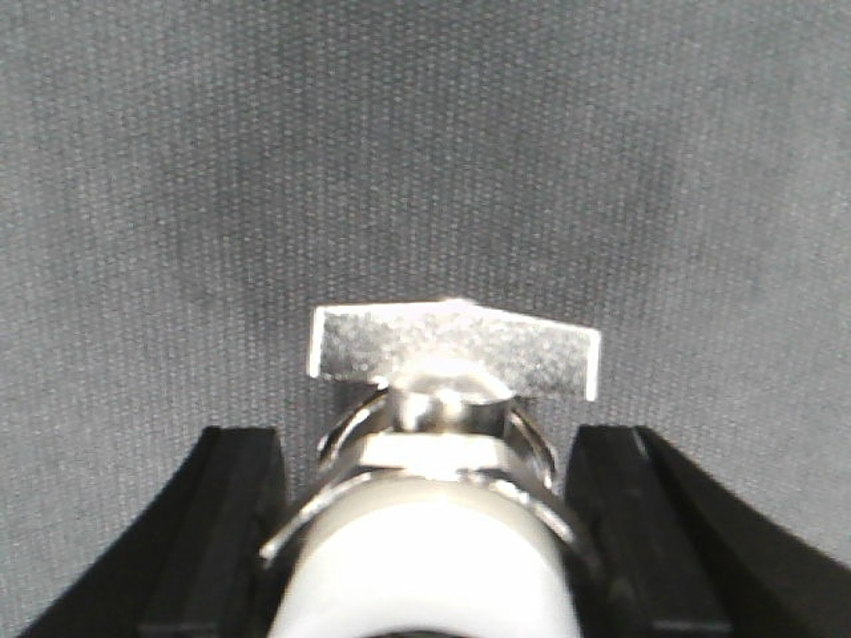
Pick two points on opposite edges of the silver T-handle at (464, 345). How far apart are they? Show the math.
Actual size ≈ 5.0 cm
Endpoints: (309, 333), (598, 357)
Size in the image = √((598 - 309)² + (357 - 333)²) = 290 px
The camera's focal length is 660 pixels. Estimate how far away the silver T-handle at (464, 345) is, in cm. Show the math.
Distance from the camera = focal length × actual size / size in the image = 660 × 5.0 / 290 = 11.4 cm
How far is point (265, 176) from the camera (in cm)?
15.9
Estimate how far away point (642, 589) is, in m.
0.075
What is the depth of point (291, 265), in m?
0.165
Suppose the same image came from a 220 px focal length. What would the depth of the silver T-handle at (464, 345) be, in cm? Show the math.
Distance from the camera = focal length × actual size / size in the image = 220 × 5.0 / 290 = 3.8 cm
